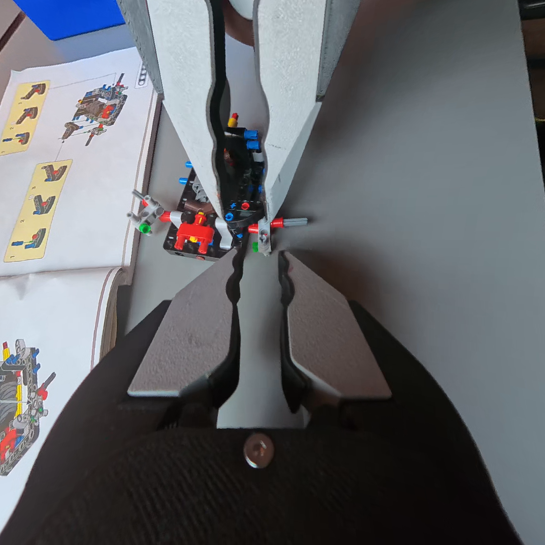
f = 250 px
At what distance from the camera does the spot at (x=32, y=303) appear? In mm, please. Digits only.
168
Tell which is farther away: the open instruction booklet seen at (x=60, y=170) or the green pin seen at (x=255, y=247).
open instruction booklet
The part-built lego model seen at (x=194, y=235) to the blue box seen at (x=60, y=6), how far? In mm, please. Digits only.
360
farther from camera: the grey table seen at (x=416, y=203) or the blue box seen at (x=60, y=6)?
blue box
